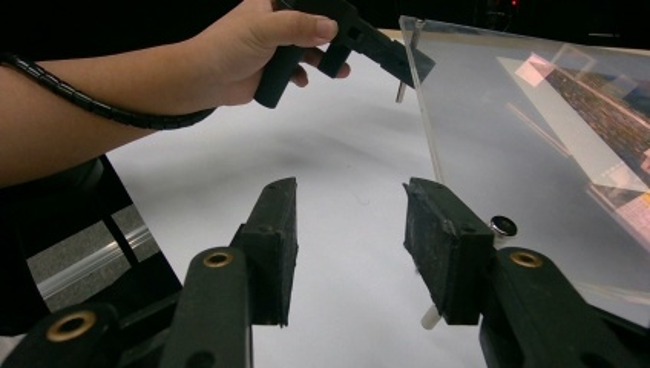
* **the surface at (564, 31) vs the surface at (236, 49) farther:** the surface at (564, 31)
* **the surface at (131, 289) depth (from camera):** 362 millimeters
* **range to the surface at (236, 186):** 325 millimeters
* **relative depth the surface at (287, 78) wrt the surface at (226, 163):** -72 millimeters
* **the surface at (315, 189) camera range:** 298 millimeters
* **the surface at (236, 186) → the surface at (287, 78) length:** 113 millimeters
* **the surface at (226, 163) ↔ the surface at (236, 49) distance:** 149 millimeters
